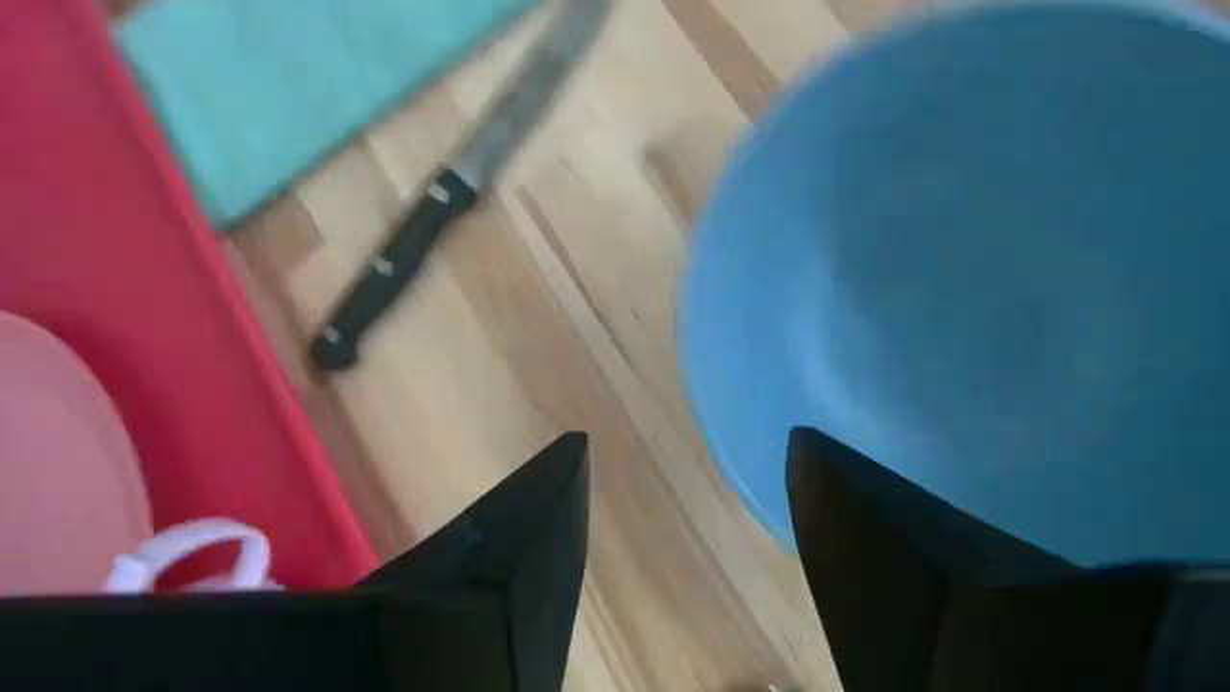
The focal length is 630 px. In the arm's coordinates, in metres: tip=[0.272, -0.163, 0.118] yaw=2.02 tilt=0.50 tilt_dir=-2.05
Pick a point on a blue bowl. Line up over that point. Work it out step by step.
Blue bowl: at (958, 275)
Spot straight below the gripper: (737, 426)
Gap right in the picture ≈ 0.065 m
Gap up in the picture ≈ 0.047 m
Picture right, in the arm's axes = (cos(yaw), sin(yaw)) = (cos(2.02), sin(2.02)) = (-0.434, 0.901)
Picture up, in the arm's axes = (-sin(yaw), cos(yaw)) = (-0.901, -0.434)
Move = gap right · picture right + gap up · picture up = 0.065 · (-0.434, 0.901) + 0.047 · (-0.901, -0.434) = (-0.071, 0.038) m
New position = tip + move = (0.272, -0.163) + (-0.071, 0.038) = (0.201, -0.125) m
Distance to move = √((-0.071)² + 0.038²) = 0.081 m
Lined up already (within 0.02 m)? 0.081 ≥ 0.02, so no
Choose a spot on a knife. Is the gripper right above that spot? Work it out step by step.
Knife: at (464, 179)
Spot straight below the gripper: (737, 426)
Gap right in the picture ≈ -0.117 m
Gap up in the picture ≈ 0.093 m
Picture right, in the arm's axes = (cos(yaw), sin(yaw)) = (cos(2.02), sin(2.02)) = (-0.434, 0.901)
Picture up, in the arm's axes = (-sin(yaw), cos(yaw)) = (-0.901, -0.434)
Move = gap right · picture right + gap up · picture up = -0.117 · (-0.434, 0.901) + 0.093 · (-0.901, -0.434) = (-0.033, -0.146) m
New position = tip + move = (0.272, -0.163) + (-0.033, -0.146) = (0.239, -0.309) m
Distance to move = √((-0.033)² + (-0.146)²) = 0.150 m
Lined up (within 0.02 m)? 0.150 ≥ 0.02, so no
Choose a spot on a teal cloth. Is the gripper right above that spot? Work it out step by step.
Teal cloth: at (271, 75)
Spot straight below the gripper: (737, 426)
Gap right in the picture ≈ -0.219 m
Gap up in the picture ≈ 0.151 m
Picture right, in the arm's axes = (cos(yaw), sin(yaw)) = (cos(2.02), sin(2.02)) = (-0.434, 0.901)
Picture up, in the arm's axes = (-sin(yaw), cos(yaw)) = (-0.901, -0.434)
Move = gap right · picture right + gap up · picture up = -0.219 · (-0.434, 0.901) + 0.151 · (-0.901, -0.434) = (-0.041, -0.263) m
New position = tip + move = (0.272, -0.163) + (-0.041, -0.263) = (0.231, -0.426) m
Distance to move = √((-0.041)² + (-0.263)²) = 0.266 m
Lined up (within 0.02 m)? 0.266 ≥ 0.02, so no
